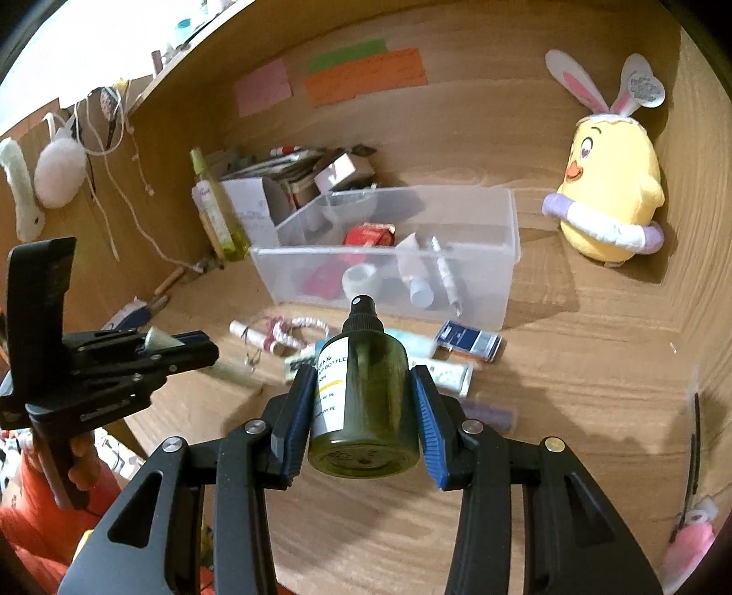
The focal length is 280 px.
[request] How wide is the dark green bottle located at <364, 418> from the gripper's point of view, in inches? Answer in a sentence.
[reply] The physical width of the dark green bottle located at <364, 418> comes out to 1.4 in.
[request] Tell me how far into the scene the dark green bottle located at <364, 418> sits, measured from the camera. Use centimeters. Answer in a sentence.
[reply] The dark green bottle located at <364, 418> lies at roughly 8.6 cm from the camera.
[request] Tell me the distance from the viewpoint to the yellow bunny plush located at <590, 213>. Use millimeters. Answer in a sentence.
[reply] Along the camera's viewing axis, the yellow bunny plush located at <590, 213> is 194 mm out.
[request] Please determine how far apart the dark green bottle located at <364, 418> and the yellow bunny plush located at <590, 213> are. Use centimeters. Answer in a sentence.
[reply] The 3D distance between the dark green bottle located at <364, 418> and the yellow bunny plush located at <590, 213> comes to 27.3 cm.
